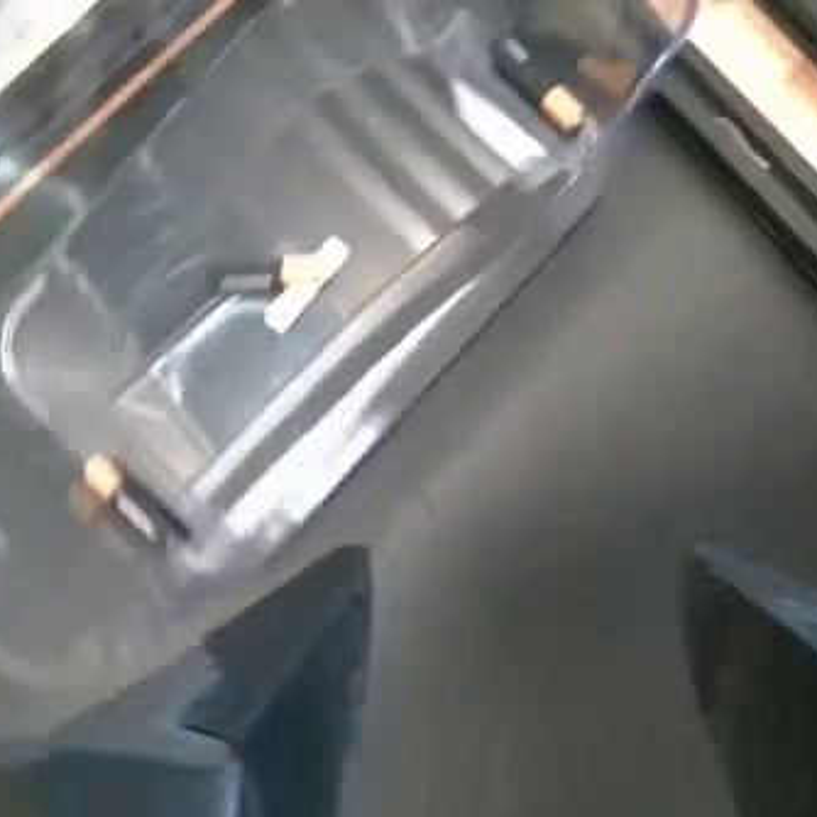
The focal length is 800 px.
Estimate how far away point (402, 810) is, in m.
0.292
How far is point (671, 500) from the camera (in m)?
0.290
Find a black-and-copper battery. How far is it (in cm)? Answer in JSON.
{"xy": [111, 485], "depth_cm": 31.0}
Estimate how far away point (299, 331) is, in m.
0.306
